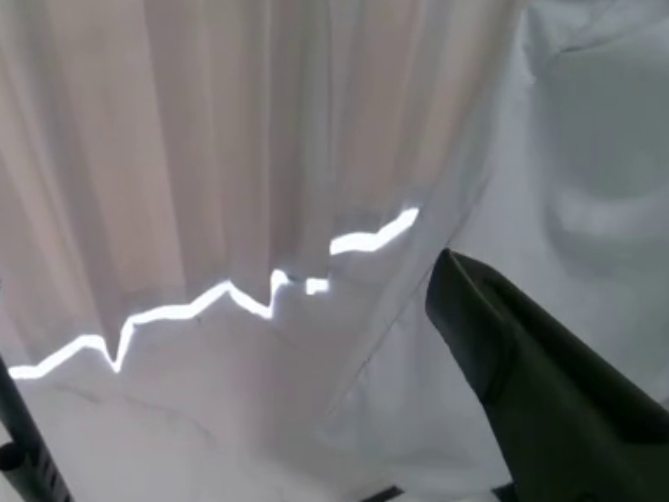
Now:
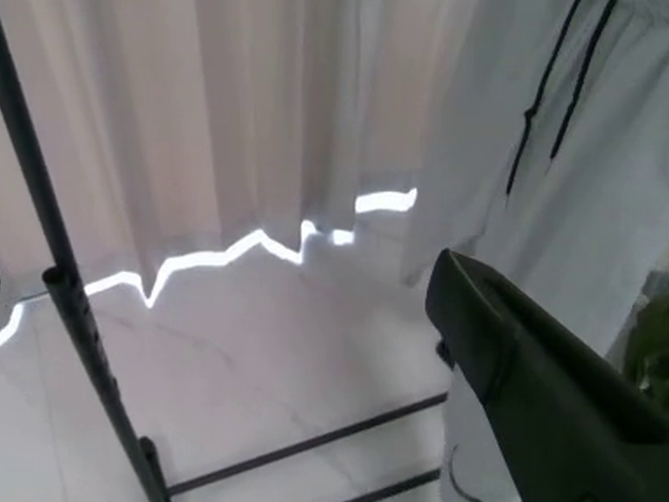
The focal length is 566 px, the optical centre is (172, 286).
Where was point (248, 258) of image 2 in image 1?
[215, 312]
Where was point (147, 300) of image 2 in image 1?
[113, 364]
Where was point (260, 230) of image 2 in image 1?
[227, 281]
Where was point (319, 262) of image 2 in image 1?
[293, 315]
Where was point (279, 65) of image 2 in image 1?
[245, 113]
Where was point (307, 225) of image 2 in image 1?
[278, 275]
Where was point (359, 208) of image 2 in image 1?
[333, 251]
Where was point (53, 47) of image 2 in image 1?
out of view
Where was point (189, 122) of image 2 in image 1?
[148, 178]
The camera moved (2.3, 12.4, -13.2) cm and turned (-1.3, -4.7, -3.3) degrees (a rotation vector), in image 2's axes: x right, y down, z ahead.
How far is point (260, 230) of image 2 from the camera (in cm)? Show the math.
Same point in image 1: (227, 281)
Lens distortion: small
Without the rotation = (227, 281) rotated by (1.3, 4.7, 3.3) degrees = (275, 273)
Disparity in y = 273 − 230 = 43 px
Pixels from centre = 273 − 286 = -13 px
Depth = (focal length × move down − pixels from centre × move ahead) / disparity = (566 × 12.4 − (-13) × (-13.2)) / 43 = (7018.4 − 171.6) / 43 = 6846.8 / 43 = 159.2 cm
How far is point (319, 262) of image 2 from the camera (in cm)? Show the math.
Same point in image 1: (293, 315)
Lens distortion: small
Without the rotation = (293, 315) rotated by (1.3, 4.7, 3.3) degrees = (341, 311)
Disparity in y = 311 − 262 = 49 px
Pixels from centre = 311 − 286 = 25 px
Depth = (focal length × move down − pixels from centre × move ahead) / disparity = (566 × 12.4 − 25 × (-13.2)) / 49 = (7018.4 − (-330)) / 49 = 7348.4 / 49 = 150.0 cm
